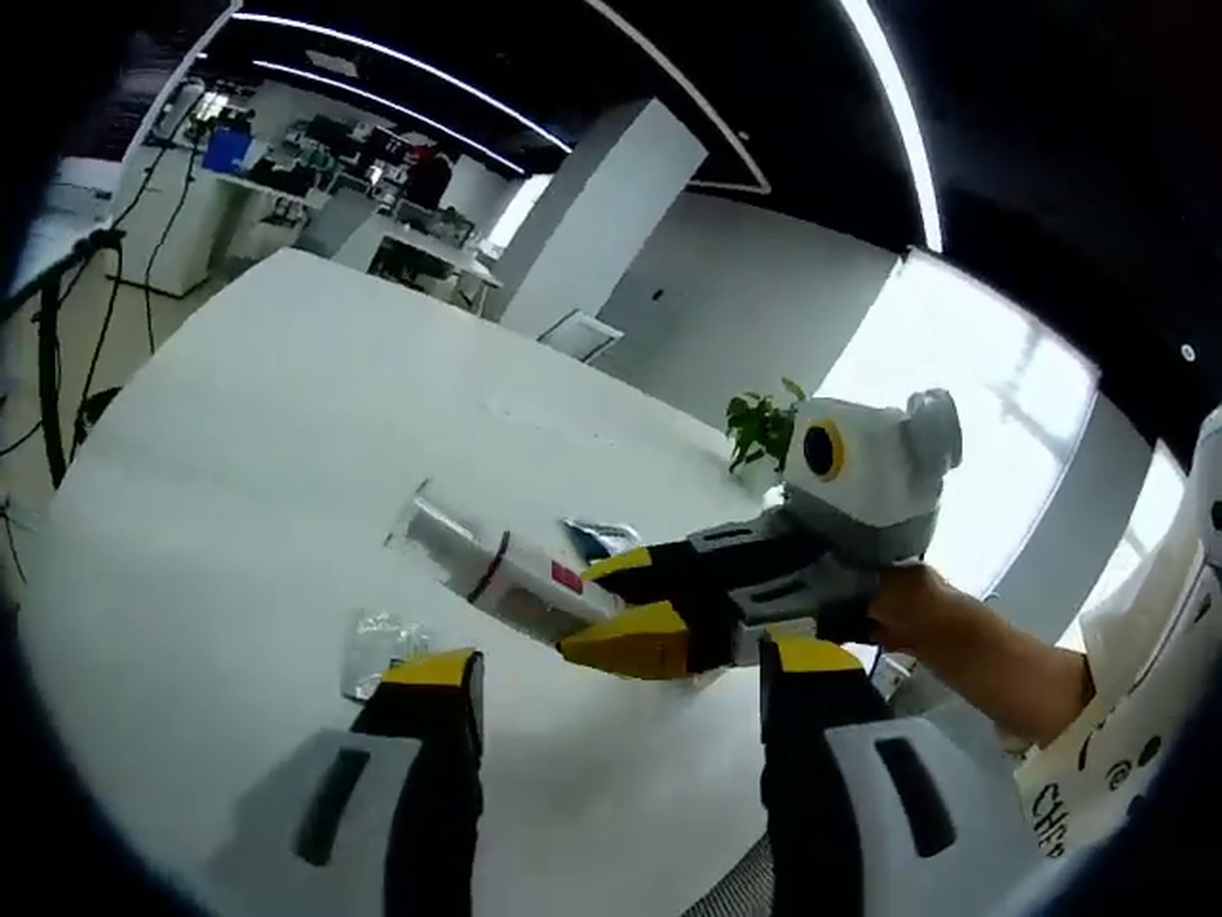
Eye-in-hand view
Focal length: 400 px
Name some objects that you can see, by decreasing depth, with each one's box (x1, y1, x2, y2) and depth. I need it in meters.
- white desk: [334, 214, 500, 288], 1.594 m
- green potted plant: [726, 378, 808, 489], 1.106 m
- clear plastic packet: [561, 518, 642, 564], 0.424 m
- clear plastic packet: [342, 609, 430, 703], 0.183 m

